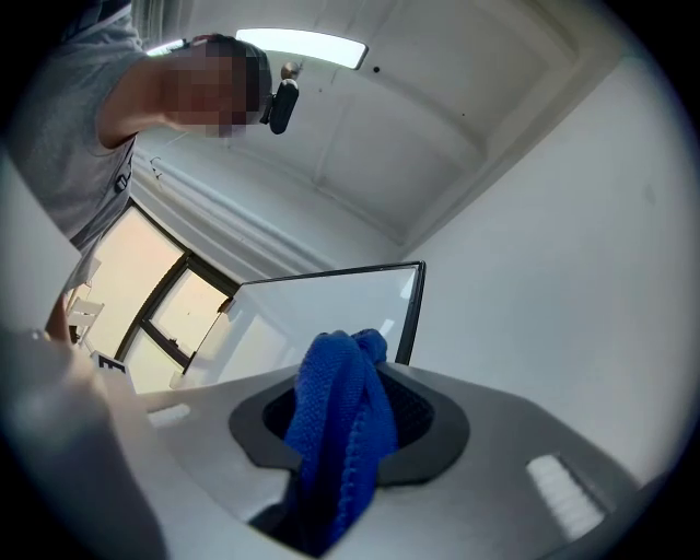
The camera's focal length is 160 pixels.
(1) From the camera, how far is the spot at x=284, y=273?
(A) 0.8 m
(B) 1.4 m
Solution: (B) 1.4 m
(2) If you measured straight from the spot at x=336, y=308 to the spot at x=303, y=183 with a ruler, what would you get?
(A) 4.5 m
(B) 2.1 m
Solution: (B) 2.1 m
(3) Distance from the spot at x=205, y=228 to the spot at x=232, y=231?
(A) 0.3 m
(B) 0.1 m
(C) 0.8 m
(D) 0.4 m
Solution: (D) 0.4 m
(4) Given 2.8 m, is the spot at x=232, y=231 nearer the camera than that?
(A) No
(B) Yes
Solution: (B) Yes
(5) From where this photo was taken, how far away is the spot at x=477, y=267?
(A) 0.2 m
(B) 0.6 m
(C) 0.4 m
Solution: (B) 0.6 m
(6) Depth reading at the spot at x=205, y=228?
(A) 0.6 m
(B) 1.3 m
(C) 0.1 m
(D) 0.3 m
Solution: (B) 1.3 m
(7) What's the camera depth reading for the spot at x=288, y=220?
(A) 1.7 m
(B) 3.7 m
(C) 0.8 m
Solution: (A) 1.7 m
(8) Could you check which is nearer to the camera, the spot at x=303, y=183 or the spot at x=336, y=308?
(A) the spot at x=303, y=183
(B) the spot at x=336, y=308
Solution: (B) the spot at x=336, y=308
